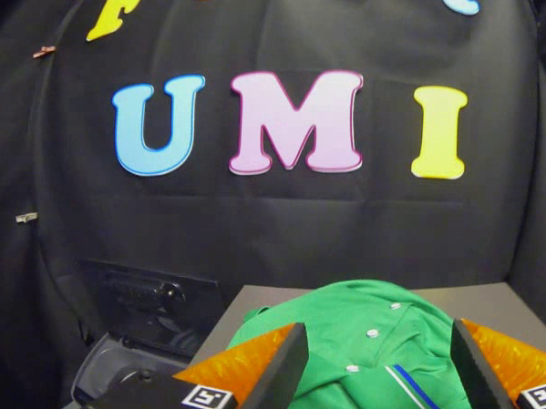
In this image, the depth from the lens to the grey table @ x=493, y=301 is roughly 0.273 m.
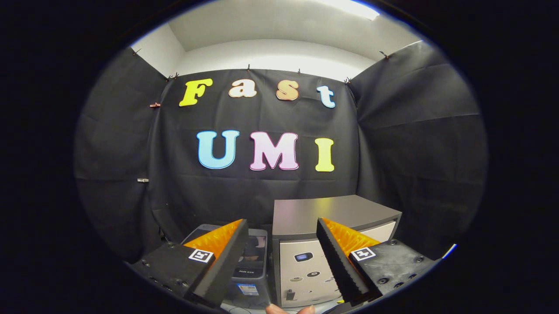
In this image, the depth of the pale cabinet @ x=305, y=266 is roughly 0.298 m.
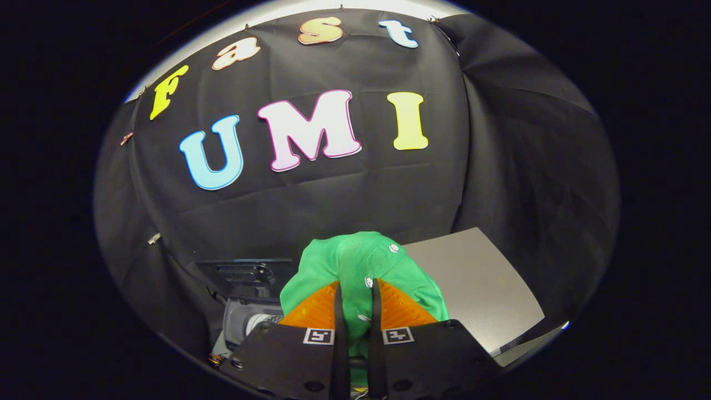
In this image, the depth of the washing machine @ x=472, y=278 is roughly 0.245 m.
